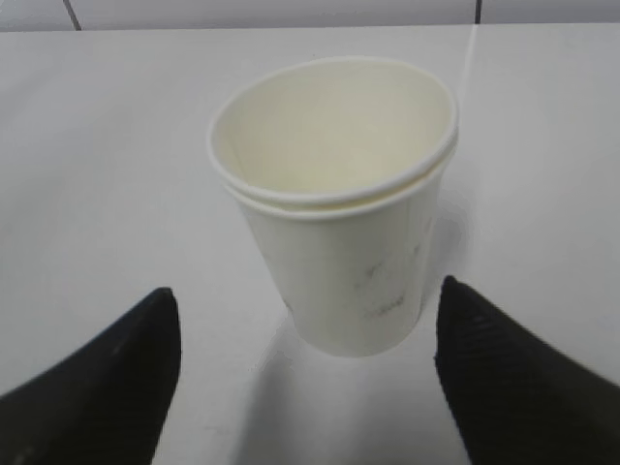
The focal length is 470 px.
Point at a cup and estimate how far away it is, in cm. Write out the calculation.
Pixel: (332, 150)
Endpoints: (300, 65), (420, 301)
Apparent size = √((420 - 300)² + (301 - 65)²) = 265 px
Real size ≈ 9.4 cm
Distance from the camera = focal length · real size / apparent size = 470 · 9.4 / 265 = 16.7 cm
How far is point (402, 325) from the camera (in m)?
0.172
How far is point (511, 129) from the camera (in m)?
0.267
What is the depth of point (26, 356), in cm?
20.1
